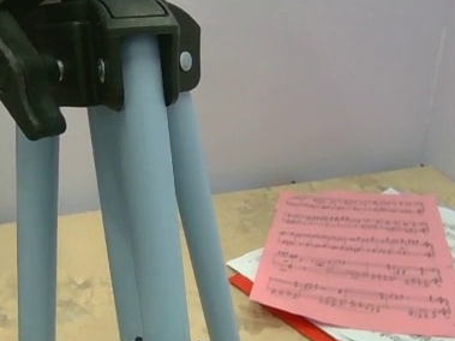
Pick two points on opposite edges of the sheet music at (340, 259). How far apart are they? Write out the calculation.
True span ≈ 20.5 cm
Endpoints: (265, 254), (453, 267)
Apparent span = √((453 - 265)² + (267 - 254)²) = 188 px
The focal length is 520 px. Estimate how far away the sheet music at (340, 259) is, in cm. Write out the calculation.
Distance from the camera = focal length × true span / apparent span = 520 × 20.5 / 188 = 56.7 cm
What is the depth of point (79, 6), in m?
0.122
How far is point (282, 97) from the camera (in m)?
0.746
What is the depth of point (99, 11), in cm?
12.0
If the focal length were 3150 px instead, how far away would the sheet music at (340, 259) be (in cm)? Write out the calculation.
Distance from the camera = focal length × true span / apparent span = 3150 × 20.5 / 188 = 343.5 cm
